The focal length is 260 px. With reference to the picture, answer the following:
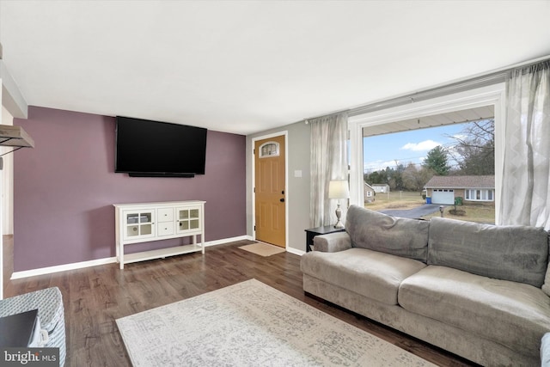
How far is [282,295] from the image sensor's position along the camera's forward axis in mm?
2801

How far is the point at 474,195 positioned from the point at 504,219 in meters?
0.46

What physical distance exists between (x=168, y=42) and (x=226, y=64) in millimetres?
510

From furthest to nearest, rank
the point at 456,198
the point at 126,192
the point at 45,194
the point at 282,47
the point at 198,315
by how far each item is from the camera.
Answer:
the point at 126,192 → the point at 45,194 → the point at 456,198 → the point at 198,315 → the point at 282,47

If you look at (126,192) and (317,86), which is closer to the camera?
(317,86)

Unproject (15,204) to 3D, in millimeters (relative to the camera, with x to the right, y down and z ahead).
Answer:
(-3327, 275, 3326)

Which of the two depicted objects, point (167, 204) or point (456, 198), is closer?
point (456, 198)

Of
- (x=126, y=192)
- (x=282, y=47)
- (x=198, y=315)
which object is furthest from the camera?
(x=126, y=192)

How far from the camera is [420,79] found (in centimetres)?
264

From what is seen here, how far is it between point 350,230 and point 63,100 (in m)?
3.89

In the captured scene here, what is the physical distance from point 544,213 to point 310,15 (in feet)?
8.07

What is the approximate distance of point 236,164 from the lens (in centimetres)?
546

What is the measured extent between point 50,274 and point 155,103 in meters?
2.69

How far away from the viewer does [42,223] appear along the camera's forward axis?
3.50 meters

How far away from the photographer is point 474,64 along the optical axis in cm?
231

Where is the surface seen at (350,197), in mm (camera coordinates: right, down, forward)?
(1079, 197, 3729)

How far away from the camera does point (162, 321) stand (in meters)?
2.30

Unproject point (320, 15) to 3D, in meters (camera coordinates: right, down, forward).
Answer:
(0.29, -1.06, 1.64)

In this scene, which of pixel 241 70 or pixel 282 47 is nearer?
pixel 282 47

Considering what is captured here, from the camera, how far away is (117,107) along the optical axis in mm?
3543

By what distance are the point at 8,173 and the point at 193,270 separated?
5.44m

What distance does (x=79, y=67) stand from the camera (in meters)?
2.32

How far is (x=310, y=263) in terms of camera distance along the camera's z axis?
2703mm
